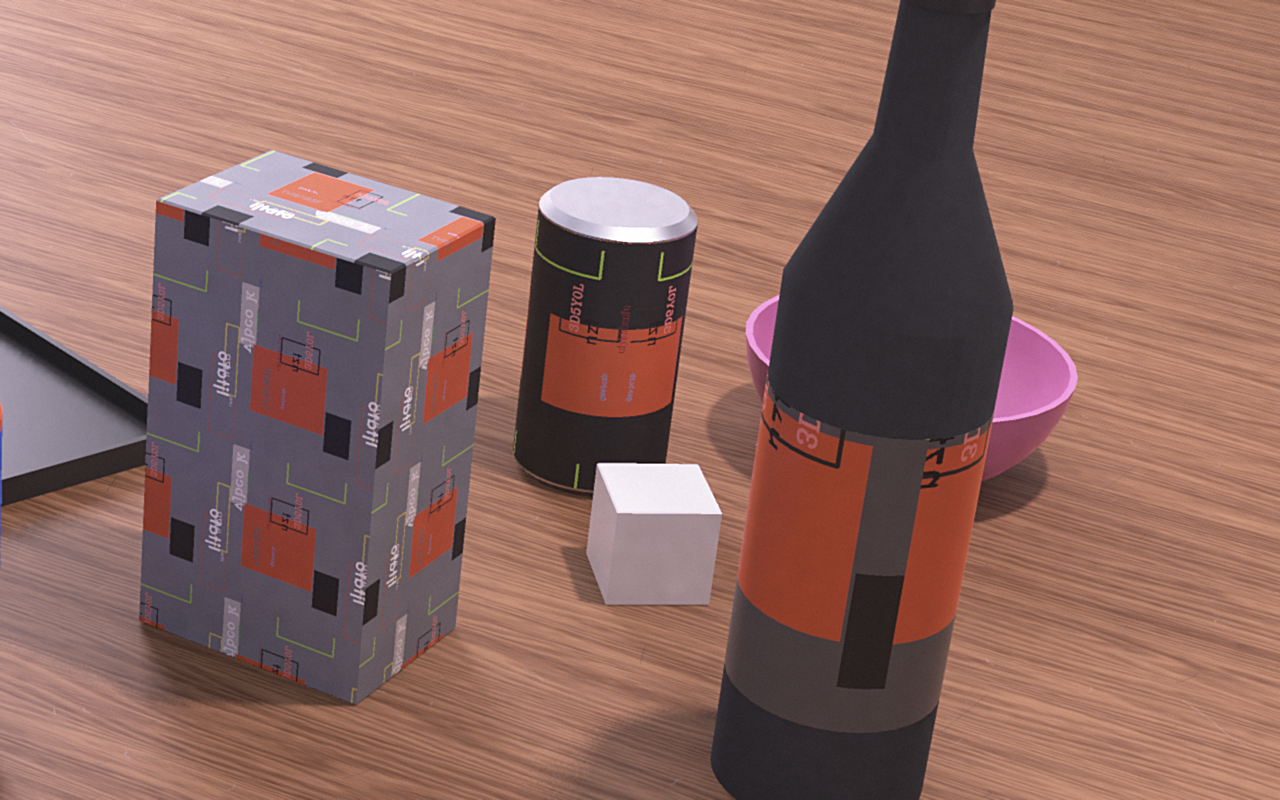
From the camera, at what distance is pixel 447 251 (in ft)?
2.94

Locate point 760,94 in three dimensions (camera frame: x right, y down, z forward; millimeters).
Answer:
(75, -191, 1632)

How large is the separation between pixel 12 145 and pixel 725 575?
54.8 centimetres

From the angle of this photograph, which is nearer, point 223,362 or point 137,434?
point 223,362

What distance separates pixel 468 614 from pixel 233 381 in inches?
5.85

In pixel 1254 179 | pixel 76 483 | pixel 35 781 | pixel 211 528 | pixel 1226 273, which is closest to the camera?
pixel 35 781

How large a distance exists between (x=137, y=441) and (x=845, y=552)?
13.97 inches

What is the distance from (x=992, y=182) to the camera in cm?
153.1

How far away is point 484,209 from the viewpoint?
139.5cm

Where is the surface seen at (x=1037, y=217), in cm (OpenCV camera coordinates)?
(22.6, -10.4, 148.5)

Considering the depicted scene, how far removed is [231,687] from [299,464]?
0.09 m

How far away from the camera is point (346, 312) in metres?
0.88

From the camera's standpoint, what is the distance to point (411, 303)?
88.3 cm

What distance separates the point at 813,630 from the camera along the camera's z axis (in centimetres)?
86.6

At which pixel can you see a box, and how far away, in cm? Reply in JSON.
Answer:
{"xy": [311, 419], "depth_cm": 89.9}

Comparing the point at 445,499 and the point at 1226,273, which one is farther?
the point at 1226,273

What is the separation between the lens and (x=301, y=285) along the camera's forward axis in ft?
2.90

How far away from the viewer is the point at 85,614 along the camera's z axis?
0.97m
